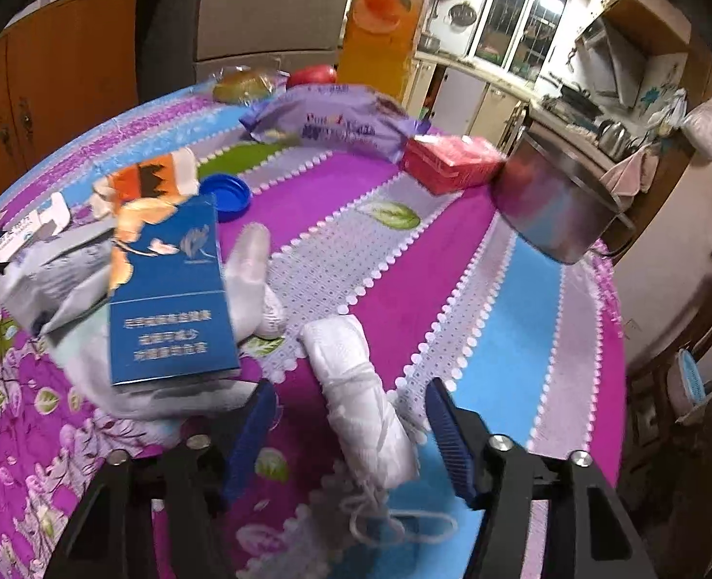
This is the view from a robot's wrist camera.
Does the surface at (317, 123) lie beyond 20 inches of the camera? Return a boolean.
False
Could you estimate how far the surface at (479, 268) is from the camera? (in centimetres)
22.8 centimetres.
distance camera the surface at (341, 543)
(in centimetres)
9.7 centimetres.
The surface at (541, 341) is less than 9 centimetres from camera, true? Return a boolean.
False
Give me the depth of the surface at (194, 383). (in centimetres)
10.9 centimetres.
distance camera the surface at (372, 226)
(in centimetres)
22.9 centimetres.
